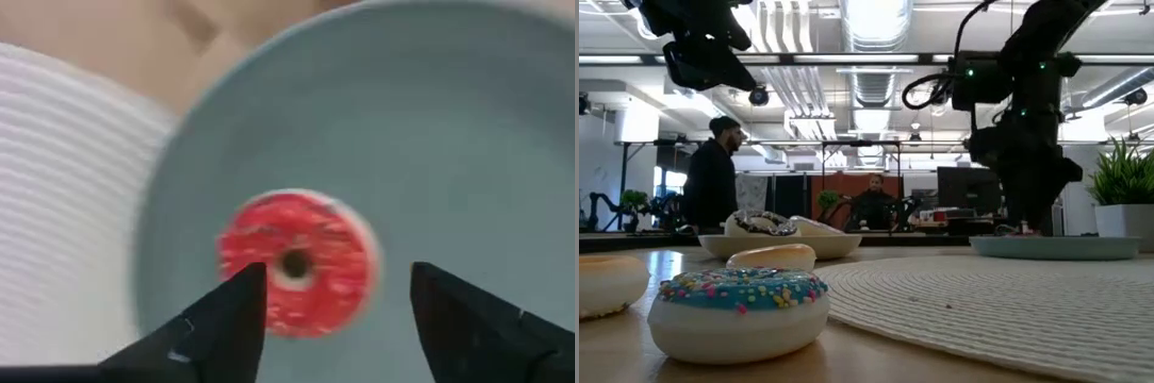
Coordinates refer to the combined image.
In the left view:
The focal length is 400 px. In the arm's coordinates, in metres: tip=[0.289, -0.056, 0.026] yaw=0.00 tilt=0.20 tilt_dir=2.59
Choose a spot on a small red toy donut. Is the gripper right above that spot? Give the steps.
Small red toy donut: pixel (297, 261)
Spot straight below the gripper: (351, 262)
Gap right in the picture ≈ -0.017 m
Gap up in the picture ≈ 0.000 m
Picture right, in the arm's axes = (cos(yaw), sin(yaw)) = (cos(0.00), sin(0.00)) = (1.000, 0.000)
Picture up, in the arm's axes = (-sin(yaw), cos(yaw)) = (0.000, 1.000)
Move = gap right · picture right + gap up · picture up = -0.017 · (1.000, 0.000) + 0.000 · (0.000, 1.000) = (-0.017, 0.000) m
New position = tip + move = (0.289, -0.056) + (-0.017, 0.000) = (0.272, -0.056) m
Distance to move = √((-0.017)² + 0.000²) = 0.017 m
Lined up (within 0.02 m)? 0.017 < 0.02, so yes
